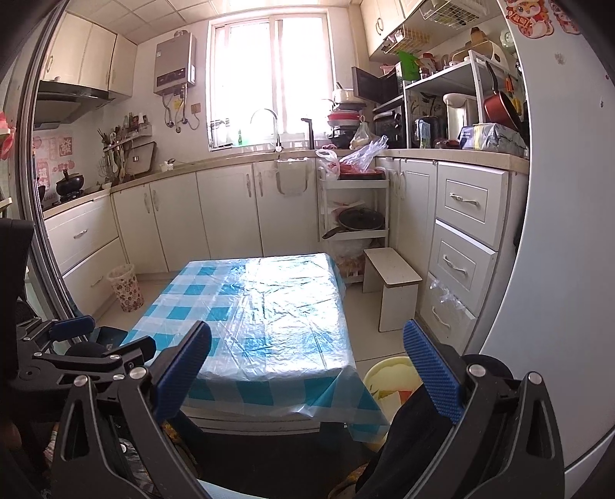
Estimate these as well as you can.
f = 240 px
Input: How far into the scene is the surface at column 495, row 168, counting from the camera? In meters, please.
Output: 0.439
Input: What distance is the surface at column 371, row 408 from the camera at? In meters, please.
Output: 0.332
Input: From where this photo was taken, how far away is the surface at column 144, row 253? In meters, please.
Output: 1.427
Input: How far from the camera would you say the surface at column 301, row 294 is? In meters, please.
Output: 0.568
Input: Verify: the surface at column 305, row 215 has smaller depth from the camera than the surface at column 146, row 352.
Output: No
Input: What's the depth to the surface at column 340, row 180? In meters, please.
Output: 1.118
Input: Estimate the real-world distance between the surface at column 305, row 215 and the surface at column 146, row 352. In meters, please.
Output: 1.329
